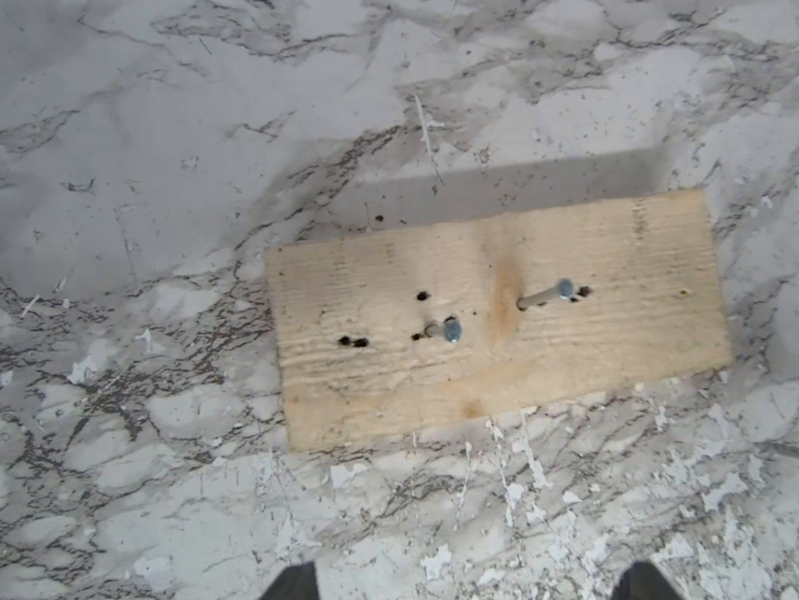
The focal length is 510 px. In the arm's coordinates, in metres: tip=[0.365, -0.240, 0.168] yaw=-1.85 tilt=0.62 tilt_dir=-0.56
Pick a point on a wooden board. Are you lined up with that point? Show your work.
Wooden board: at (635, 248)
Where the gripper would land if it went straight down: (397, 449)
Error right in the image ≈ 0.103 m
Error up in the image ≈ 0.087 m
Image right, in the arm's axes = (cos(yaw), sin(yaw)) = (cos(-1.85), sin(-1.85)) = (-0.276, -0.961)
Image up, in the arm's axes = (-sin(yaw), cos(yaw)) = (0.961, -0.276)
Move = error right * image right + error up * image up = 0.103 * (-0.276, -0.961) + 0.087 * (0.961, -0.276) = (0.055, -0.123) m
New position = tip + move = (0.365, -0.240) + (0.055, -0.123) = (0.420, -0.363) m
Distance to move = sqrt(0.055^2 + (-0.123)^2) = 0.135 m
Lined up (within 0.02 m)? 0.135 >= 0.02, so no
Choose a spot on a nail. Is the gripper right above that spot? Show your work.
Nail: at (559, 290)
Where the gripper would land if it went straight down: (397, 449)
Error right in the image ≈ 0.067 m
Error up in the image ≈ 0.068 m
Image right, in the arm's axes = (cos(yaw), sin(yaw)) = (cos(-1.85), sin(-1.85)) = (-0.276, -0.961)
Image up, in the arm's axes = (-sin(yaw), cos(yaw)) = (0.961, -0.276)
Move = error right * image right + error up * image up = 0.067 * (-0.276, -0.961) + 0.068 * (0.961, -0.276) = (0.047, -0.083) m
New position = tip + move = (0.365, -0.240) + (0.047, -0.083) = (0.412, -0.323) m
Distance to move = sqrt(0.047^2 + (-0.083)^2) = 0.095 m
Lined up (within 0.02 m)? 0.095 >= 0.02, so no
